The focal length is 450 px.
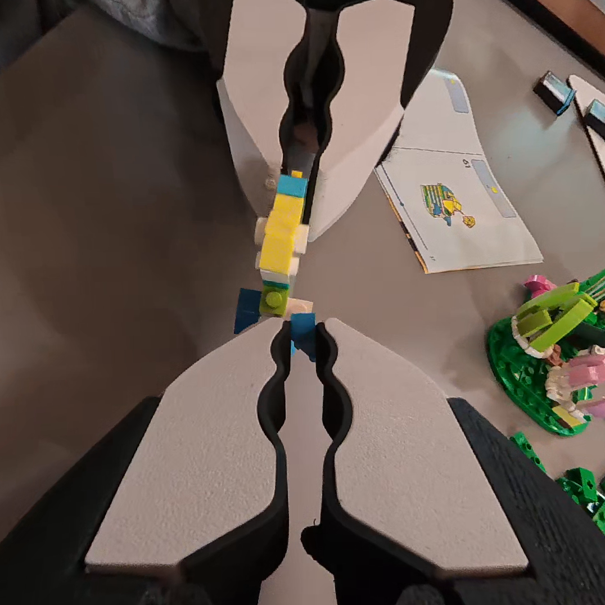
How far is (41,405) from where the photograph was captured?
0.145 metres

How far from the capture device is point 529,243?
0.341 meters

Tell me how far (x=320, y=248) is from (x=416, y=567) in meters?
0.192

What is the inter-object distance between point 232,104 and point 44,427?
122mm

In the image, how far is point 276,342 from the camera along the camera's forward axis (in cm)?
11.4

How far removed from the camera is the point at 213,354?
0.354 ft

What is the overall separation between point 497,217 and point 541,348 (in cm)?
13.1

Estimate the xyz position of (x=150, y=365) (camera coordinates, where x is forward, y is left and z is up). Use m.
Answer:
(0.168, 0.057, -0.024)

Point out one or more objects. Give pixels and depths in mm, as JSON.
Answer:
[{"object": "open instruction booklet", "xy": [456, 210], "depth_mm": 319}, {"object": "green flower build", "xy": [544, 338], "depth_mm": 235}]

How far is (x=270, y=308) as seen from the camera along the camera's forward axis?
13.8 centimetres

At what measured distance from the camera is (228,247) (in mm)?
214

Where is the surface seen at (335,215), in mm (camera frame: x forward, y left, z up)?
(159, -11, 29)

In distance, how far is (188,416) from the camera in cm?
8.9

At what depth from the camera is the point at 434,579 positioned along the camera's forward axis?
5.9 centimetres

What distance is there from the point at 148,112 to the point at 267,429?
0.201 m
